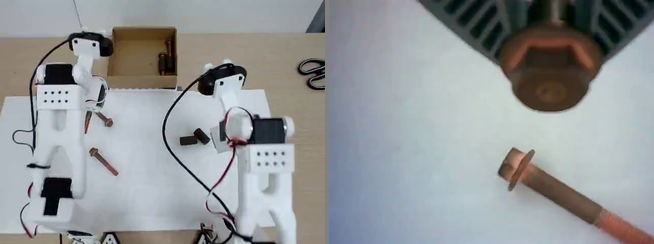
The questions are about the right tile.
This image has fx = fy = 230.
From the viewpoint of this photo, point (488, 140) is 24 centimetres away.
Relative to the camera, point (642, 209) sits at a depth of 26 centimetres.
The distance separating point (488, 140) and point (351, 94) is roughly 14 centimetres.
Looking through the camera, point (502, 109) is about 23 centimetres away.
From point (642, 209) to point (471, 193) it is 19 centimetres.
Point (351, 94) appears at a camera distance of 23 centimetres.
From the look of it, point (354, 87) is 22 centimetres from the camera.
